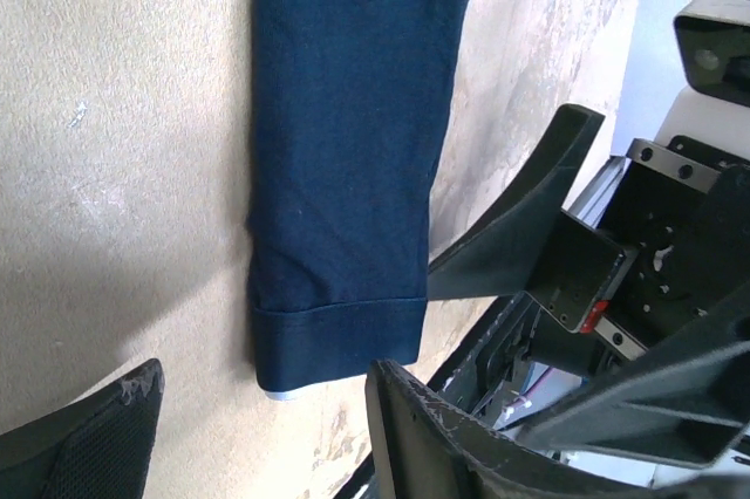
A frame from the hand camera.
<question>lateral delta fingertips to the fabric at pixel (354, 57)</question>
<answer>2.6 cm to the right.</answer>
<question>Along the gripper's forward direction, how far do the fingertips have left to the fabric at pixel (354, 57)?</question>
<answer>9.1 cm.</answer>
